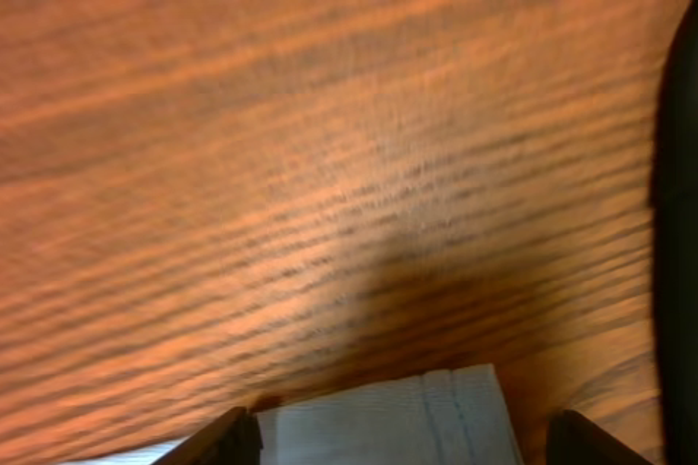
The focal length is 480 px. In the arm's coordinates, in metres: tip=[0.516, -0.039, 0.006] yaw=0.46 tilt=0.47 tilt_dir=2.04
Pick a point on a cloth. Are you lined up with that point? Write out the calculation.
Cloth: at (392, 452)
Going straight down, the gripper lands at: (401, 418)
Offset right in the picture ~ -0.003 m
Offset up in the picture ~ -0.008 m
Picture right, in the arm's axes = (cos(yaw), sin(yaw)) = (cos(0.46), sin(0.46)) = (0.896, 0.444)
Picture up, in the arm's axes = (-sin(yaw), cos(yaw)) = (-0.444, 0.896)
Move = offset right * picture right + offset up * picture up = -0.003 * (0.896, 0.444) + (-0.008) * (-0.444, 0.896) = (0.001, -0.009) m
New position = tip + move = (0.516, -0.039) + (0.001, -0.009) = (0.517, -0.048) m
Length of the move = sqrt(0.001**2 + (-0.009)**2) = 0.009 m
Lined up (within 0.02 m)? 0.009 < 0.02, so yes
